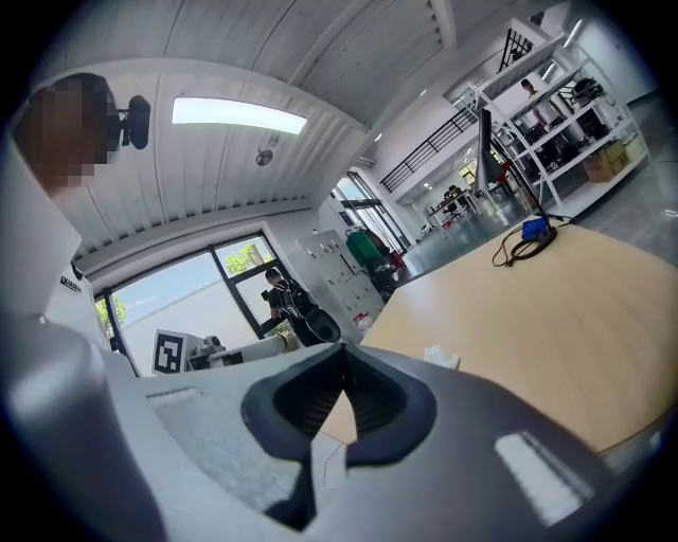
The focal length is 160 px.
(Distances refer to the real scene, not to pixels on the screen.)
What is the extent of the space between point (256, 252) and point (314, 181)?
5.361ft

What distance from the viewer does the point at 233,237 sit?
7.203ft

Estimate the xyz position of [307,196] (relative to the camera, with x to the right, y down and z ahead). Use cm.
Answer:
(-75.3, -144.5, 309.3)

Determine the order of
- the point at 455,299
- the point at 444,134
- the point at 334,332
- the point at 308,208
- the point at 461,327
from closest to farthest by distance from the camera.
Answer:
the point at 461,327, the point at 455,299, the point at 334,332, the point at 308,208, the point at 444,134

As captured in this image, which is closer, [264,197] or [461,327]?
[461,327]

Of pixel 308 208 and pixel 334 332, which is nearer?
pixel 334 332

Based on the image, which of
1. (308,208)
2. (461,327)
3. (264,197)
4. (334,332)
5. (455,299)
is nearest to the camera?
(461,327)

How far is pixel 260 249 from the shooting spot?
2470 mm

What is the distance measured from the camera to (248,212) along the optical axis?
216.3 cm

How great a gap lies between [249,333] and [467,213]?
6184 millimetres

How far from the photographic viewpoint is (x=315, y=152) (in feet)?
6.892

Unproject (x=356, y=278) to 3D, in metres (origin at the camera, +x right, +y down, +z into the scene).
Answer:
(0.183, 0.186, 2.466)

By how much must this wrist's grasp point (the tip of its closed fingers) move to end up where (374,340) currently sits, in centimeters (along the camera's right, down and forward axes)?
(13.7, 26.7, 55.2)

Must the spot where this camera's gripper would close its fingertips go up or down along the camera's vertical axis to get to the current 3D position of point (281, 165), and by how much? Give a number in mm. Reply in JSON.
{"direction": "up", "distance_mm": 1469}

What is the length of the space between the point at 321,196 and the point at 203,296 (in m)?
2.639

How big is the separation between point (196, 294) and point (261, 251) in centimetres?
117.2

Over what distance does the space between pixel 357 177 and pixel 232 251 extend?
475.0 centimetres

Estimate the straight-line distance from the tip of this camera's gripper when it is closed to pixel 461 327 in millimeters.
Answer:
468

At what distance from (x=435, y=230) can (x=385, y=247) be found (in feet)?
8.330

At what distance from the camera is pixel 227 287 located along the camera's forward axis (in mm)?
1893

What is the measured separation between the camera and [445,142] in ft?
12.964

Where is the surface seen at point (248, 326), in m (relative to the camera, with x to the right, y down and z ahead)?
(-1.268, 0.788, 1.868)

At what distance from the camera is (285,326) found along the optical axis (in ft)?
7.094

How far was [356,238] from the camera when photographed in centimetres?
327.0

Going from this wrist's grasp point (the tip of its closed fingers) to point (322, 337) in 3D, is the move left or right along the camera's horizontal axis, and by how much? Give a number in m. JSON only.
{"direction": "left", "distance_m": 0.248}

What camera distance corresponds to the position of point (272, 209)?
2499mm

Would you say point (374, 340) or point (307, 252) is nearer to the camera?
point (374, 340)
